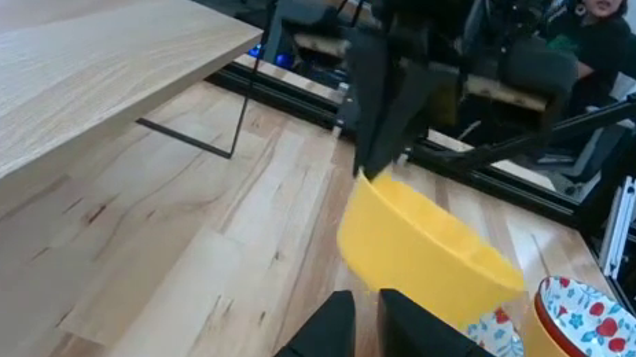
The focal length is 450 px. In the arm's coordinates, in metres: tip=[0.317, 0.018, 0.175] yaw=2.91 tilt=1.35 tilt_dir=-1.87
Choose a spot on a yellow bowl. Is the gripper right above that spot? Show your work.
Yellow bowl: at (421, 251)
Spot straight below the gripper: below the image
Gap right in the image ≈ 0.047 m
Gap up in the image ≈ 0.095 m
Image right, in the arm's axes = (cos(yaw), sin(yaw)) = (cos(2.91), sin(2.91)) = (-0.973, 0.230)
Image up, in the arm's axes = (-sin(yaw), cos(yaw)) = (-0.230, -0.973)
Move = gap right * image right + gap up * image up = 0.047 * (-0.973, 0.230) + 0.095 * (-0.230, -0.973) = (-0.068, -0.082) m
New position = tip + move = (0.317, 0.018) + (-0.068, -0.082) = (0.249, -0.064) m
Length of the move = sqrt((-0.068)^2 + (-0.082)^2) = 0.107 m
Lined up (within 0.02 m)? 0.107 >= 0.02, so no
